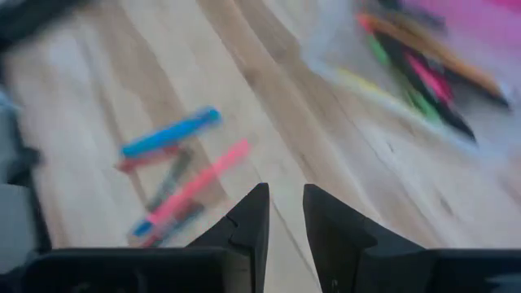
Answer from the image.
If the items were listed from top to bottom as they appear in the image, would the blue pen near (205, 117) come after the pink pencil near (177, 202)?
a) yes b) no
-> b
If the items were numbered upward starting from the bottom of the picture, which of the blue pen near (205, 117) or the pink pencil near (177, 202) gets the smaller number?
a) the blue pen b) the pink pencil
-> b
